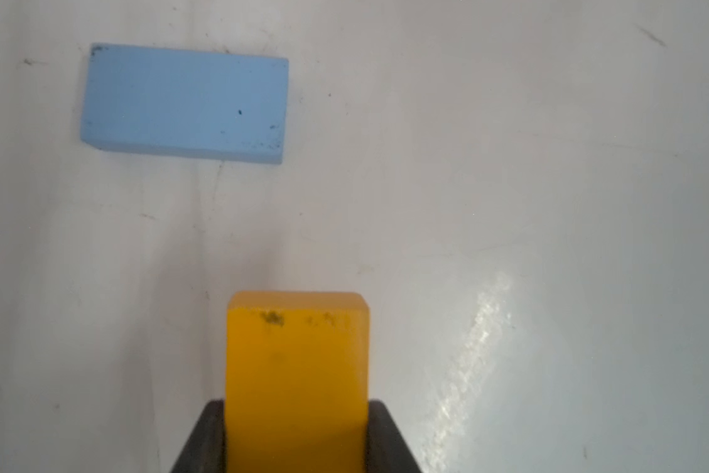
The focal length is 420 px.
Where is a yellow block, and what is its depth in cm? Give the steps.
Position in the image: (294, 335)
Opposite edges: (226, 432), (365, 435)
Size in the image = sqrt((365 - 226)^2 + (435 - 432)^2) = 139 px
Actual size: about 2.6 cm
Distance = focal length * actual size / size in the image = 420 * 2.6 / 139 = 7.9 cm
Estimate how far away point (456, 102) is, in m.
0.14
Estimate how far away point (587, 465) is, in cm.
13.3
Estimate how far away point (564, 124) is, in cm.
14.4
